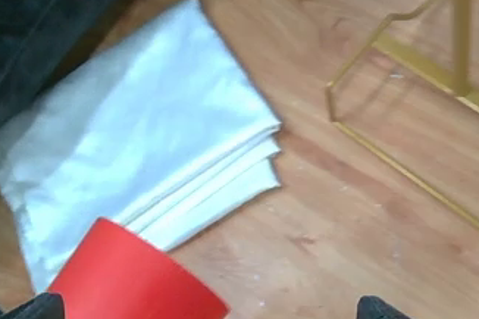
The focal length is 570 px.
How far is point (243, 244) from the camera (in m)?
0.453
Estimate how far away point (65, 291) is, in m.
0.257
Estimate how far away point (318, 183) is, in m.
0.445
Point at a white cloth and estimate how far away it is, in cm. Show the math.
Position in the image: (150, 140)
Opposite edges: (16, 220), (250, 82)
Apparent span = sqrt((250 - 16)^2 + (220 - 82)^2) = 272 px
Real span: about 23.5 cm
Distance = focal length * real span / apparent span = 570 * 23.5 / 272 = 49.2 cm
